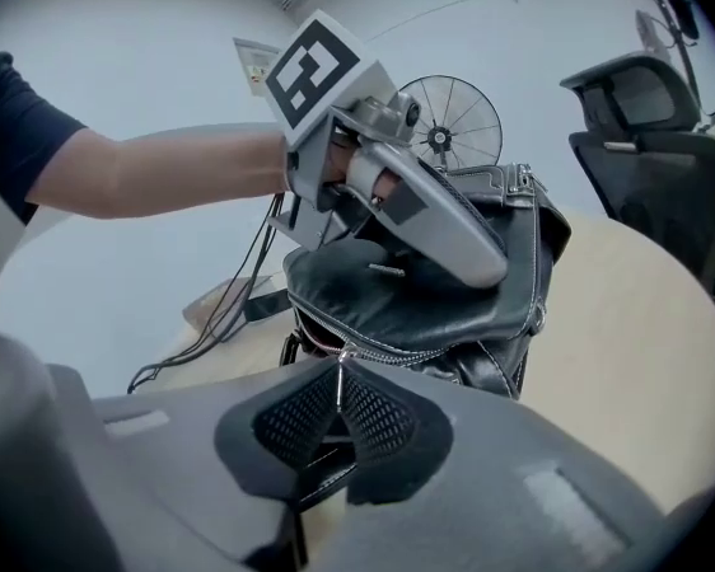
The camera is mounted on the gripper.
* **distant one of the fan located at (448, 118), the zipper teeth located at (403, 360):** the fan
* **depth reading for the spot at (459, 300):** 12 centimeters
* **Euclidean the fan located at (448, 118)–the zipper teeth located at (403, 360):** 134 centimeters
